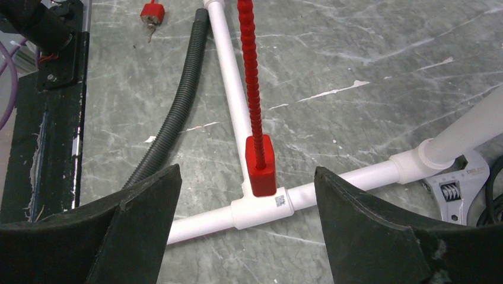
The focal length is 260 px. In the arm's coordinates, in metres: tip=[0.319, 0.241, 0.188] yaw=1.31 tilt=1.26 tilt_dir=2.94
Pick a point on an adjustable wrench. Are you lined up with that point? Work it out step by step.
Adjustable wrench: at (457, 189)
Where the gripper would land if lowered vertically: (250, 178)
Gap right in the image ~ 0.197 m
Gap up in the image ~ 0.016 m (as if seen from straight overhead; perspective puts the point's pixel below the landing spot)
Image right, in the arm's axes = (cos(yaw), sin(yaw)) = (cos(1.31), sin(1.31)) = (0.258, 0.966)
Image up, in the arm's axes = (-sin(yaw), cos(yaw)) = (-0.966, 0.258)
Move = gap right * image right + gap up * image up = 0.197 * (0.258, 0.966) + 0.016 * (-0.966, 0.258) = (0.035, 0.194) m
Goal = tip + move = (0.319, 0.241) + (0.035, 0.194) = (0.354, 0.435) m
Distance to move = sqrt(0.035**2 + 0.194**2) = 0.197 m
Lined up (within 0.02 m)? 0.197 >= 0.02, so no
